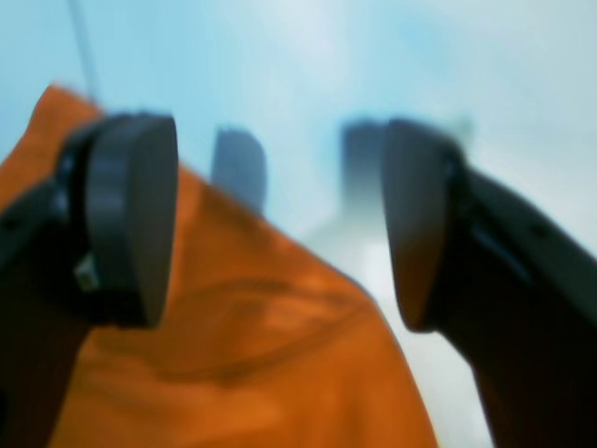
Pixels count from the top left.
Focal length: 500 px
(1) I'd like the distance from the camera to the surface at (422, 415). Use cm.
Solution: 17.7 cm
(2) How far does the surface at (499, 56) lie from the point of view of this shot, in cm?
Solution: 14.6 cm
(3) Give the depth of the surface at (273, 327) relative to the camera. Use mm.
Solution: 171 mm
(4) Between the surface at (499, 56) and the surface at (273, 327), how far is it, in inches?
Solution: 4.3 in
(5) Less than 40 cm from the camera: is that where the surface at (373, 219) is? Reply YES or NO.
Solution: YES
